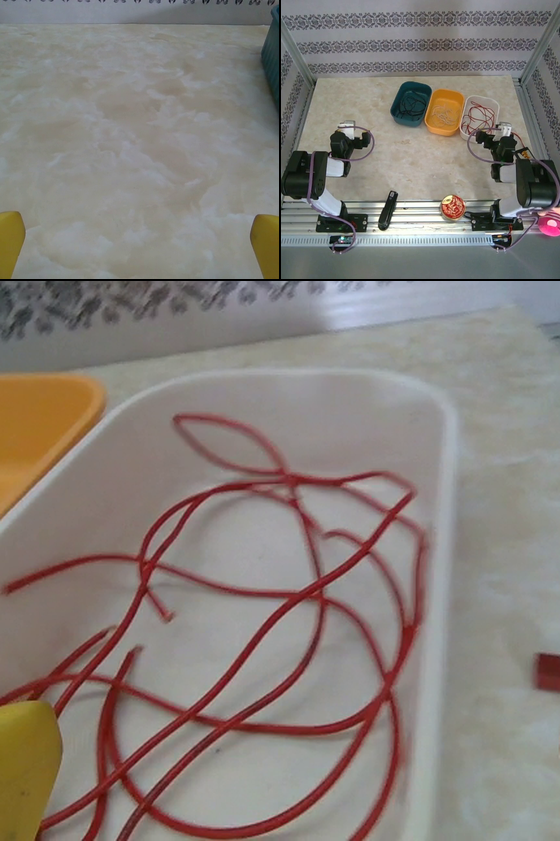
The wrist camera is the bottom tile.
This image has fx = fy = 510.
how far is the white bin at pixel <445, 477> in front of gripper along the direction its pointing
about 101 mm
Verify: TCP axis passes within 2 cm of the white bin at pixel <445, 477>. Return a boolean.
false
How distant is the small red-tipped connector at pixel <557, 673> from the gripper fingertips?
about 128 mm
